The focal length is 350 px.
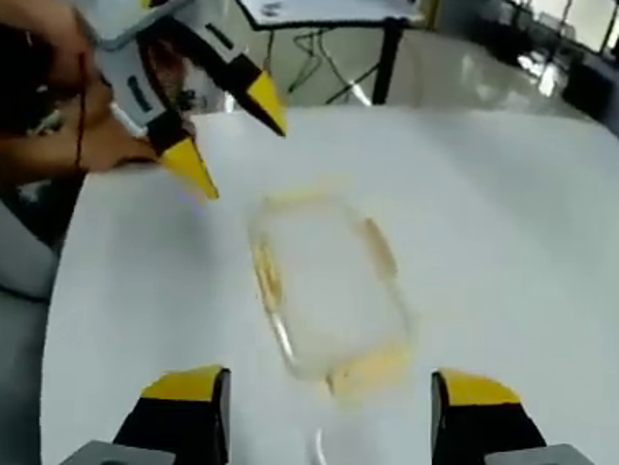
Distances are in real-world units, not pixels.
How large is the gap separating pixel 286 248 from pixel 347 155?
168 millimetres

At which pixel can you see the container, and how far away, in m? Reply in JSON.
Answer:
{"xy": [327, 290], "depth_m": 0.285}

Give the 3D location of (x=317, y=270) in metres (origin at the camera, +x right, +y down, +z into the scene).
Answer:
(0.007, 0.032, 0.298)

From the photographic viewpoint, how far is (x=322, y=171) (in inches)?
15.50

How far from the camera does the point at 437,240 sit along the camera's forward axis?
0.33 metres

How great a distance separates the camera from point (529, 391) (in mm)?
223

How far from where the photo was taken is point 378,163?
1.362 feet

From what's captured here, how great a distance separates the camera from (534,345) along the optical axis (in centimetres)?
25.3

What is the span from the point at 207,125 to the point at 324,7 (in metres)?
0.26

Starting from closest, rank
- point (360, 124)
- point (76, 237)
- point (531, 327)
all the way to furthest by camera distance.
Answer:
1. point (531, 327)
2. point (76, 237)
3. point (360, 124)

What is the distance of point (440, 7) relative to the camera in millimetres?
3853

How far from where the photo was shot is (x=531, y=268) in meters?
0.32

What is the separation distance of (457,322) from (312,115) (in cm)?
34.9

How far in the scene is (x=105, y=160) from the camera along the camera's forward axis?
0.37 metres

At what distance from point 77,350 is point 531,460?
0.29 meters

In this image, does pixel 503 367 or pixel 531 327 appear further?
pixel 531 327

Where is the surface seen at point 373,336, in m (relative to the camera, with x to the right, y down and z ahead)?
(0.049, 0.080, 0.258)

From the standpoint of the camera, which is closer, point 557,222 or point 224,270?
point 224,270
